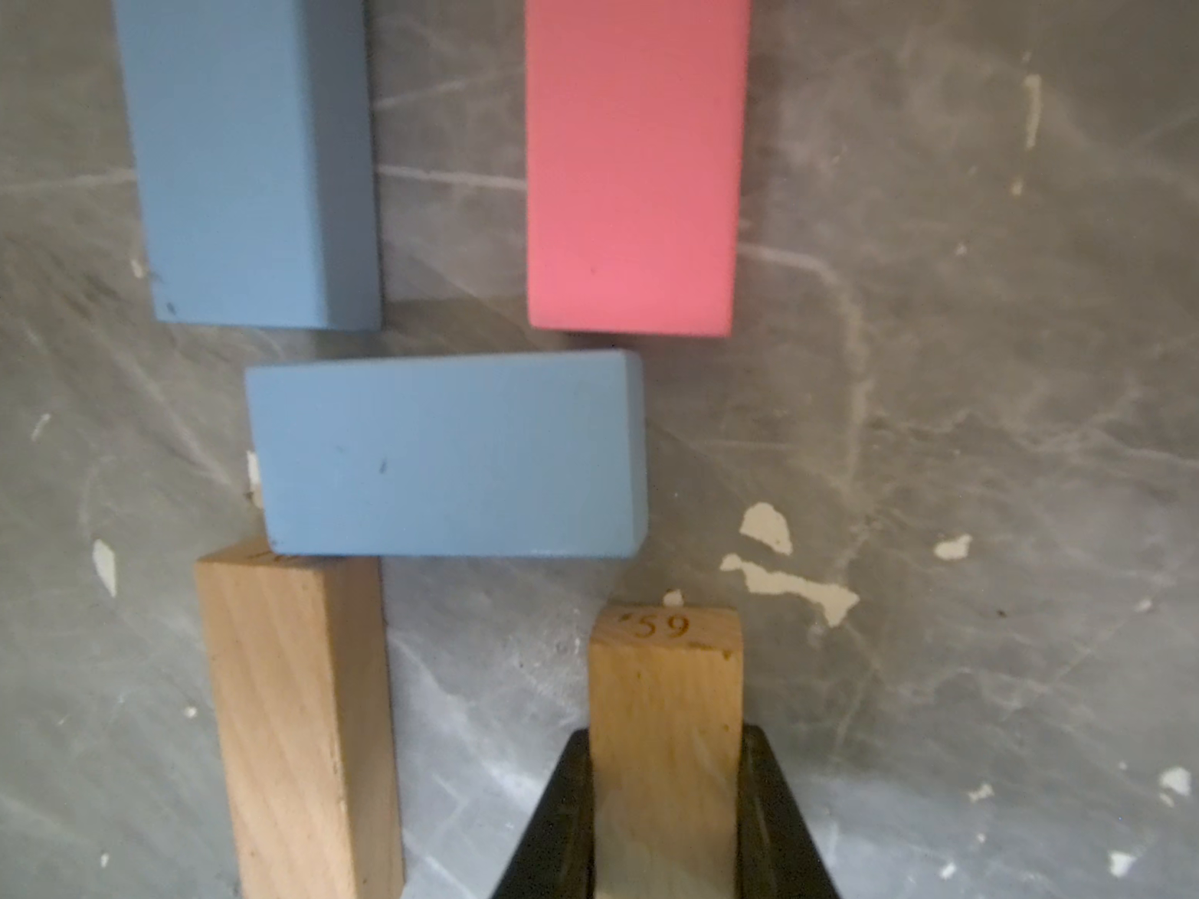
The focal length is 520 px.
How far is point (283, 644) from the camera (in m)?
0.09
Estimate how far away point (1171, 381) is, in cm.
7.6
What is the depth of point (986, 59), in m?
0.07
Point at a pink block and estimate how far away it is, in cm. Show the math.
Location: (637, 68)
Endpoints: (527, 168), (740, 168)
Apparent span = 740 - 527 = 213 px
Real span ≈ 2.8 cm
Depth = focal length · real span / apparent span = 520 · 2.8 / 213 = 6.8 cm
